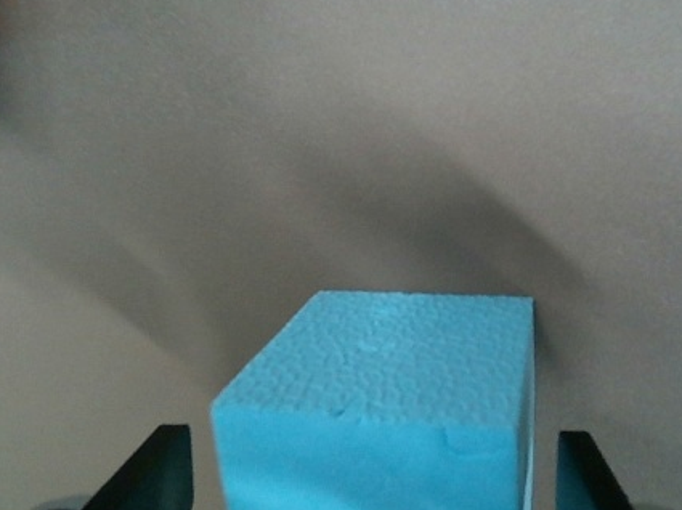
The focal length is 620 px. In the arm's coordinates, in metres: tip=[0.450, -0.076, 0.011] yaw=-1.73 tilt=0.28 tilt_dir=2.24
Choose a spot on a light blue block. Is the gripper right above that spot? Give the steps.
Light blue block: at (374, 432)
Going straight down, the gripper lands at: (375, 461)
Error right in the image ~ 0.012 m
Error up in the image ~ 0.039 m
Image right, in the arm's axes = (cos(yaw), sin(yaw)) = (cos(-1.73), sin(-1.73)) = (-0.159, -0.987)
Image up, in the arm's axes = (-sin(yaw), cos(yaw)) = (0.987, -0.159)
Move = error right * image right + error up * image up = 0.012 * (-0.159, -0.987) + 0.039 * (0.987, -0.159) = (0.037, -0.018) m
Target = tip + move = (0.450, -0.076) + (0.037, -0.018) = (0.487, -0.094) m
Length of the move = sqrt(0.037**2 + (-0.018)**2) = 0.041 m
Lined up (within 0.02 m)? 0.041 >= 0.02, so no
